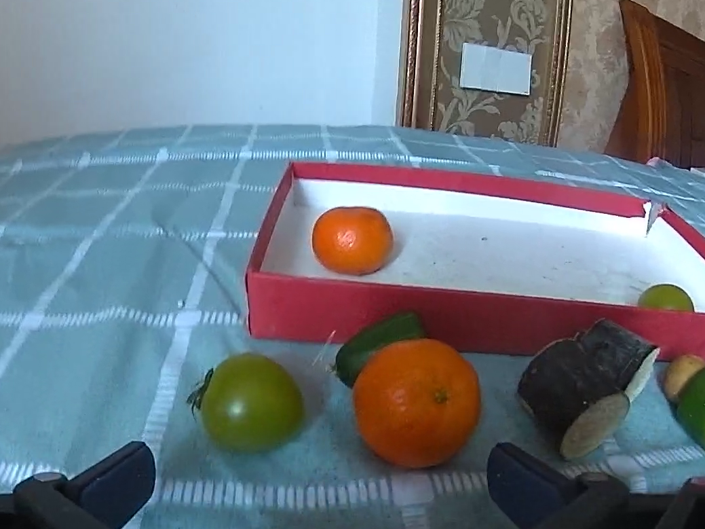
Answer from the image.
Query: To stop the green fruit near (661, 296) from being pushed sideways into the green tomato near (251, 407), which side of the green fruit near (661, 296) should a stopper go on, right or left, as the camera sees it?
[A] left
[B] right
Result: [A]
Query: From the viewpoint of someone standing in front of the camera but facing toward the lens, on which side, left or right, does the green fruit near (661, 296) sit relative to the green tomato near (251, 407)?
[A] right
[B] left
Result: [B]
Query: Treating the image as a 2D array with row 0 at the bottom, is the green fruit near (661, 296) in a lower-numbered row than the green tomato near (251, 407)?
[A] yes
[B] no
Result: [B]
